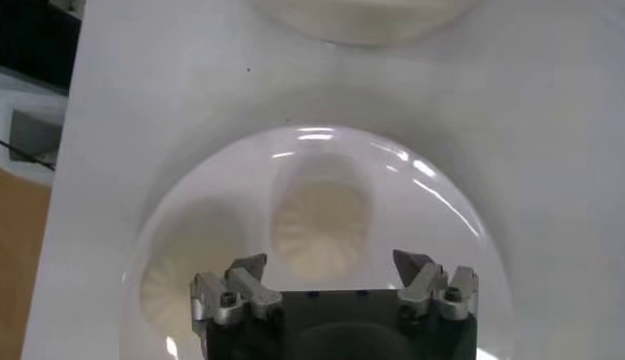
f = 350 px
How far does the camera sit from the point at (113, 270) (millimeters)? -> approx. 302 mm
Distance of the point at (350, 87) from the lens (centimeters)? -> approx. 32.5 cm
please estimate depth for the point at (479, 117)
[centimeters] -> approx. 32.1 cm
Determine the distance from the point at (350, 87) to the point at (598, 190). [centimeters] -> approx. 25.2 cm
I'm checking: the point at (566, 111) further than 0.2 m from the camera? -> yes
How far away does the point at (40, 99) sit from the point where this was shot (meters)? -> approx. 0.847 m
